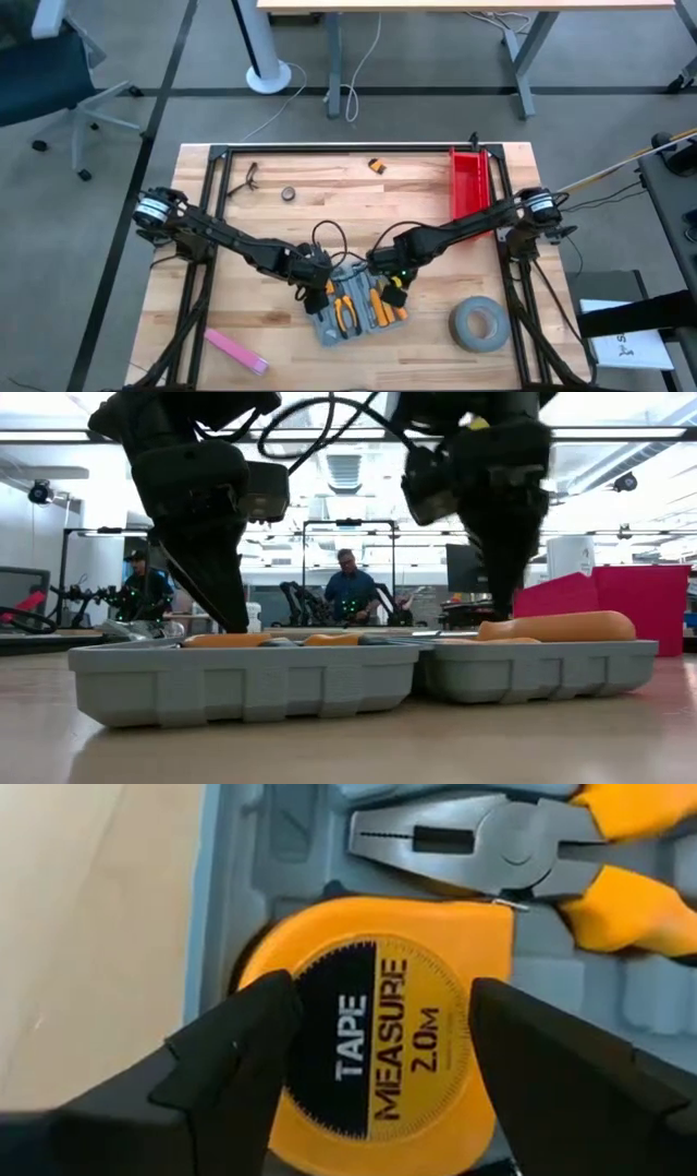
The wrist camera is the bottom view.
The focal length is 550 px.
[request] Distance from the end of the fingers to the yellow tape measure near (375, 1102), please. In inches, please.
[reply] Roughly 0.8 inches
